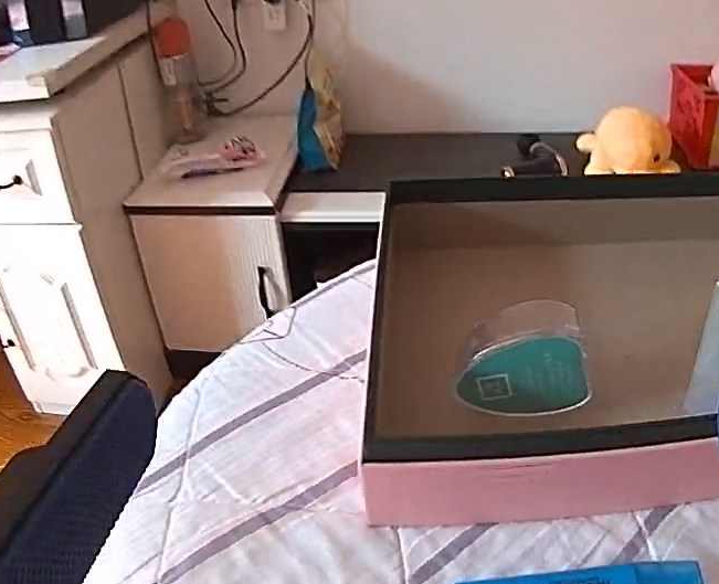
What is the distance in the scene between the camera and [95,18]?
3.686 feet

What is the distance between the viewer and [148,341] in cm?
134.9

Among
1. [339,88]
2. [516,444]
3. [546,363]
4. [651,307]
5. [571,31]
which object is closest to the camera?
[516,444]

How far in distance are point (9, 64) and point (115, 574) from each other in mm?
1023

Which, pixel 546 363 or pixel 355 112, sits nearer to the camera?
pixel 546 363

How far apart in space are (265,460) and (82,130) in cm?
90.3

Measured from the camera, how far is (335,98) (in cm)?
137.4

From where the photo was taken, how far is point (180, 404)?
0.38 meters

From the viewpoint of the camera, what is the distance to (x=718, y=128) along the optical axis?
3.896 feet

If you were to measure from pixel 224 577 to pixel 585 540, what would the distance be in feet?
0.52

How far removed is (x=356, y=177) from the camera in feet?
4.34

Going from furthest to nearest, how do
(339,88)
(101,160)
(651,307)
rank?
1. (339,88)
2. (101,160)
3. (651,307)

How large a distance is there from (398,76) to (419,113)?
95 mm

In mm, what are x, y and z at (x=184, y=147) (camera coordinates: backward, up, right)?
(-1352, 288, -364)

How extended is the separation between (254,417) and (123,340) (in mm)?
971

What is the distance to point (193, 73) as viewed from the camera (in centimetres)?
138.7

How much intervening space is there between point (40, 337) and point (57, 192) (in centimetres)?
34.9

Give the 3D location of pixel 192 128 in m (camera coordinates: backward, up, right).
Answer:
(-1.400, 0.339, -0.362)

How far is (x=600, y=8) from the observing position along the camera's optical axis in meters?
1.28

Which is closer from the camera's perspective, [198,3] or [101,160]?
[101,160]

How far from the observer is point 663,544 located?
273mm

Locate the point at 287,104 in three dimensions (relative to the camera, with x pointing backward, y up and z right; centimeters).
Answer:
(-145.4, 40.8, -16.2)

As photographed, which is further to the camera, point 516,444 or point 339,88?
point 339,88
